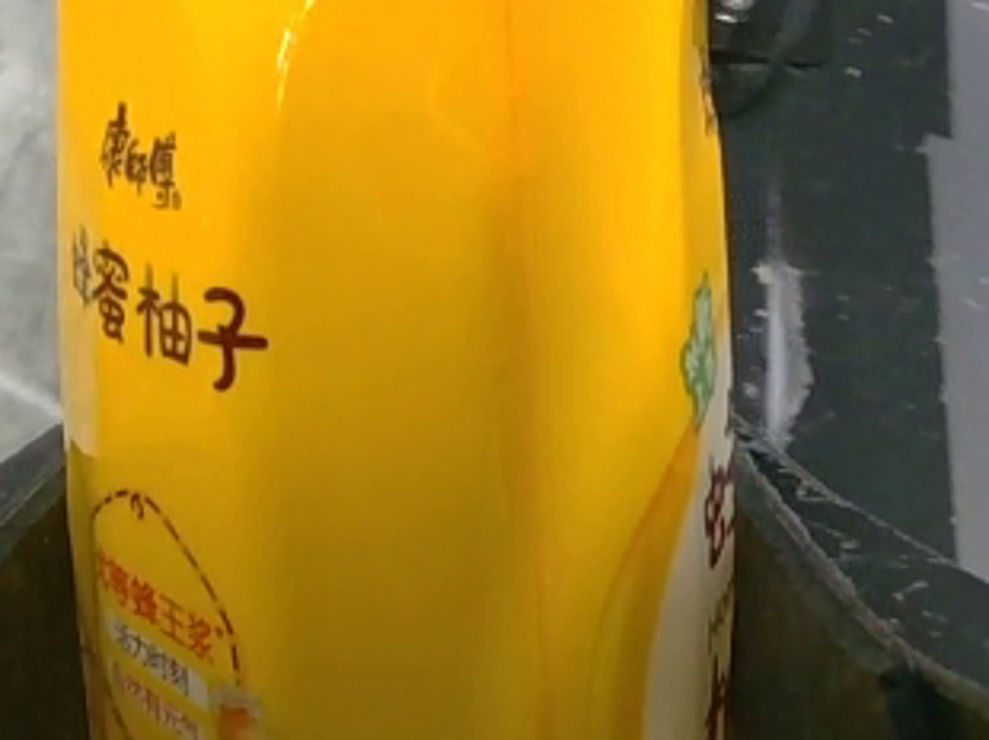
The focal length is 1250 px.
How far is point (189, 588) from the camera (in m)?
0.085
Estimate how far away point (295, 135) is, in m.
0.076
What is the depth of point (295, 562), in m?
0.081
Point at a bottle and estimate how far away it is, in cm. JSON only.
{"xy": [394, 342], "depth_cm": 7.8}
